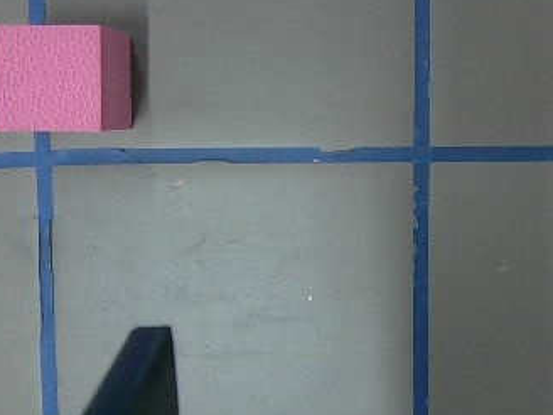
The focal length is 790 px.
Q1. So how far away from us is the point at x=358, y=149 in this picture?
A1. The distance from the camera to the point at x=358, y=149 is 49.4 centimeters.

Q2. Locate the pinkish-red block with one point. Not visible? Then just say null.
A2. x=59, y=78

